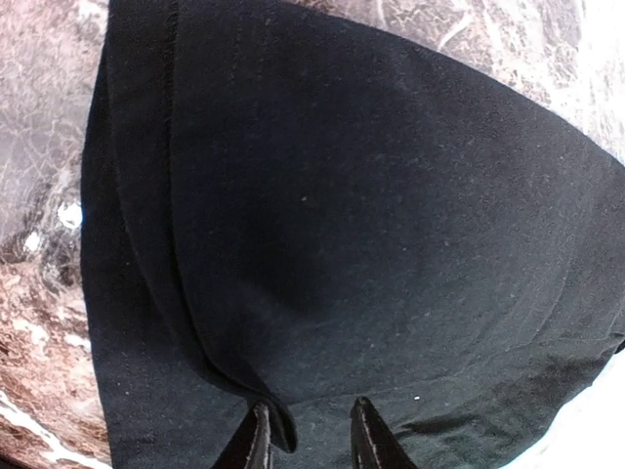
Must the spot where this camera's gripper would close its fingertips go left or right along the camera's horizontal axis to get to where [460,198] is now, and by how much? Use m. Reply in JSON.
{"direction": "right", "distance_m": 0.059}

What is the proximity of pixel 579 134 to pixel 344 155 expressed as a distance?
0.480 feet

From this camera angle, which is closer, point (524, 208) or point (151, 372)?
point (151, 372)

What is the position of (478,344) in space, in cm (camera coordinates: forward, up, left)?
(15.6, -5.8, -9.3)

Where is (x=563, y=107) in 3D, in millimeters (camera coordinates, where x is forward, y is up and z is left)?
(128, 66, -134)

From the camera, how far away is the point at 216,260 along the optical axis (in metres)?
0.100

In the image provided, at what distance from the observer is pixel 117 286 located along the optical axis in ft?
0.307

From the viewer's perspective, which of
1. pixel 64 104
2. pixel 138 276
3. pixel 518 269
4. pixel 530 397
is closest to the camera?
pixel 64 104

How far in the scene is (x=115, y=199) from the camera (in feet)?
0.278

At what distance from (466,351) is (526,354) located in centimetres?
7.2

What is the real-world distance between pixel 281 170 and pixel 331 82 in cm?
3.0

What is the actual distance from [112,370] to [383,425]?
0.311 feet

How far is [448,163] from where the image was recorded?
0.114 meters

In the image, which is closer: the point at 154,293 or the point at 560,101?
the point at 154,293

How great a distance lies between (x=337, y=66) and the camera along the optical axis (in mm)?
90

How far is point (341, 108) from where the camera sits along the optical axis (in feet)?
0.313

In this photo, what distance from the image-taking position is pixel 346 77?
0.092 meters

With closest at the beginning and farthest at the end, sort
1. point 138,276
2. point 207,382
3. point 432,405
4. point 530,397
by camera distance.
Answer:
point 138,276, point 207,382, point 432,405, point 530,397

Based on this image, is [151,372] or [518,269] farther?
[518,269]

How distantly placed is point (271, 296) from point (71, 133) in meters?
0.081

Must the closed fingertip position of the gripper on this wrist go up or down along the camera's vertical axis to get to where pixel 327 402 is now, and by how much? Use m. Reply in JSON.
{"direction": "down", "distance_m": 0.021}

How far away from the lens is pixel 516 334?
0.547 ft

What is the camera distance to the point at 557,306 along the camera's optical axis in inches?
6.83

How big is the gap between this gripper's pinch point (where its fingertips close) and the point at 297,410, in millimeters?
48

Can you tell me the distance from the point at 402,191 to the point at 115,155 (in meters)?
0.092

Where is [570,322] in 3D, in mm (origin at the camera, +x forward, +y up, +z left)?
(185, -64, -195)

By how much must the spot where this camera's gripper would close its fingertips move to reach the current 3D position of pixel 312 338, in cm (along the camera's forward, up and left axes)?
(2.9, 1.6, -0.1)
